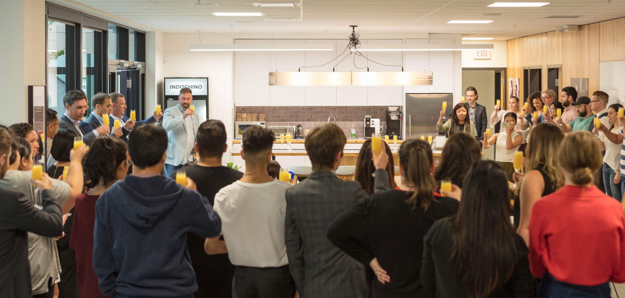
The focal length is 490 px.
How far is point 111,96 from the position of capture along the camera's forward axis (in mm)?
6102

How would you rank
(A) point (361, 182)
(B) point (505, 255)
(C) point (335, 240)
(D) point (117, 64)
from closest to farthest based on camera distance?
(B) point (505, 255) → (C) point (335, 240) → (A) point (361, 182) → (D) point (117, 64)

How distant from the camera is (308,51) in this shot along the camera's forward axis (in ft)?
32.0

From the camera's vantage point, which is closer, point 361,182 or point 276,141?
point 361,182

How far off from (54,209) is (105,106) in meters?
3.42

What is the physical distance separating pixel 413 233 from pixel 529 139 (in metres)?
1.05

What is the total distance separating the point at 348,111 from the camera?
10266mm

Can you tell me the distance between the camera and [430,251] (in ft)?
6.21

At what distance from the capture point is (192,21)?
8.13 m

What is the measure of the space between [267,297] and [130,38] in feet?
26.0

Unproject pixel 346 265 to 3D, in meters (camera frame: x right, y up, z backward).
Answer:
(0.16, -0.54, -2.30)

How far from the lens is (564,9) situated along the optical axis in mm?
7055

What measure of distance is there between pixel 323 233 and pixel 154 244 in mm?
741

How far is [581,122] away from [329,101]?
4.69 meters

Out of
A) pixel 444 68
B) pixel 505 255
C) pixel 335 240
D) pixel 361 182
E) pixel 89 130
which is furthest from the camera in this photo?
pixel 444 68

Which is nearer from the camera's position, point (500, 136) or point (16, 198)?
point (16, 198)

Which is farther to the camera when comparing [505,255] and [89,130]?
[89,130]

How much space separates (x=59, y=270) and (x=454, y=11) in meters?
6.05

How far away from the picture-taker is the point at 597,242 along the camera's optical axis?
193 cm

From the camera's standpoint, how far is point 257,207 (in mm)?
2338

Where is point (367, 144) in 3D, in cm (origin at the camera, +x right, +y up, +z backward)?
(30, 3, -265)

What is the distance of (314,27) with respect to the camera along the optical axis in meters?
8.94

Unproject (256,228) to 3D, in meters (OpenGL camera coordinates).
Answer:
(-0.27, -0.38, -2.34)
